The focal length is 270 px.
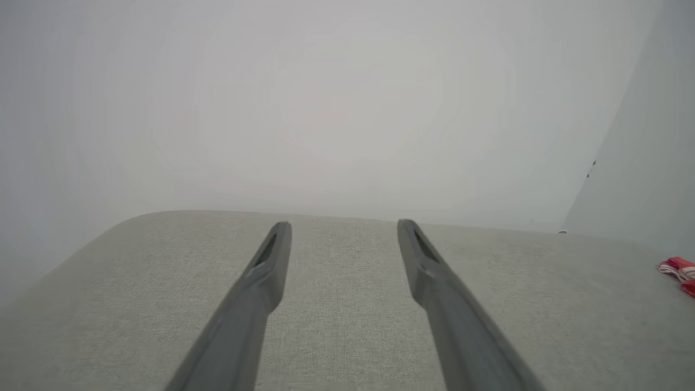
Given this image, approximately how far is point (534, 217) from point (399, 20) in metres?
0.604

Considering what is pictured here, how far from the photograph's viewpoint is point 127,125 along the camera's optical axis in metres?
0.522

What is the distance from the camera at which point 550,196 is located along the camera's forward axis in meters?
0.687

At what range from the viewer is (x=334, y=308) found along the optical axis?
10.99 inches

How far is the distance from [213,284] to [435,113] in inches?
20.21

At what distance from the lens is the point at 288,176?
1.959ft

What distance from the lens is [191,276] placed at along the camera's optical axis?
310 mm

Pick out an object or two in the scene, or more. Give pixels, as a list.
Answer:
- garment (679, 269)

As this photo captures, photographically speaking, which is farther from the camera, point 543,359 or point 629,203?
point 629,203

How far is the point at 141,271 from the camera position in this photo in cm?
31.6

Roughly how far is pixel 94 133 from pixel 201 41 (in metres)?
0.293

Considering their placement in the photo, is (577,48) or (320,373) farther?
(577,48)

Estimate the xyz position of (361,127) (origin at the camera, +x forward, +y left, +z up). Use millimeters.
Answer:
(571, -34, 123)

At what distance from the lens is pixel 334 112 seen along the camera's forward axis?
553 millimetres

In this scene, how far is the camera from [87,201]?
1.886ft

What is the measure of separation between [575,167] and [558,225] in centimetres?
16.8

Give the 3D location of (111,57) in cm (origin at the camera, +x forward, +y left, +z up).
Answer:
(47.2, 42.7, 23.2)

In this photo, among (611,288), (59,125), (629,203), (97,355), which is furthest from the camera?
(629,203)
